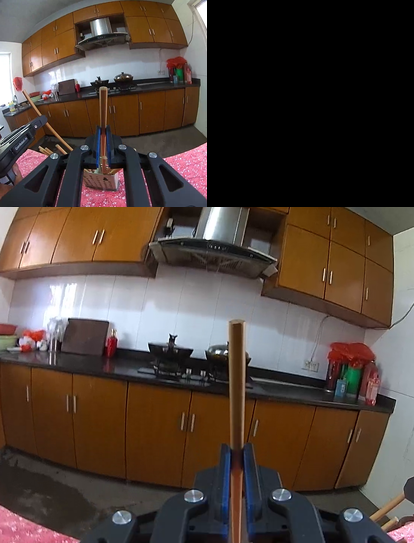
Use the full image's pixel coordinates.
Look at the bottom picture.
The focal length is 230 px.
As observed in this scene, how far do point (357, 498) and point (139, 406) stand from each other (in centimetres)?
186.0

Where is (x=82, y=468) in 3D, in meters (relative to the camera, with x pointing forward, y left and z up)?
(1.380, 0.901, -0.629)

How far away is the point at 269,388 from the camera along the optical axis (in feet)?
5.05

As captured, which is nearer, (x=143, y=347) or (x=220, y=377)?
(x=220, y=377)

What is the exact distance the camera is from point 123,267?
1.52m

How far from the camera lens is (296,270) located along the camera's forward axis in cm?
146.3

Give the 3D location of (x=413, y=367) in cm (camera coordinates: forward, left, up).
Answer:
(125.4, -156.6, 10.2)

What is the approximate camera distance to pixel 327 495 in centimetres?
150.2

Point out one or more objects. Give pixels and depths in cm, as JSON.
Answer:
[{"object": "silver range hood", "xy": [215, 242], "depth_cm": 133.4}]

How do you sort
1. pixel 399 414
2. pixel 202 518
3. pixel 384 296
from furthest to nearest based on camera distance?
pixel 384 296 → pixel 399 414 → pixel 202 518

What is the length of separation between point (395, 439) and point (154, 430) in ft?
5.88

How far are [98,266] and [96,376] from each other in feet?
2.91

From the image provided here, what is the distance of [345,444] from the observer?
1.44m

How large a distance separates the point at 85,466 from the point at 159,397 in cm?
76.0

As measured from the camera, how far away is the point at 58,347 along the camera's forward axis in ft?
5.73

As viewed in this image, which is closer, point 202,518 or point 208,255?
point 202,518

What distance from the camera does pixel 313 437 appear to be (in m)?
1.42

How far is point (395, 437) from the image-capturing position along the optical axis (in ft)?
4.33
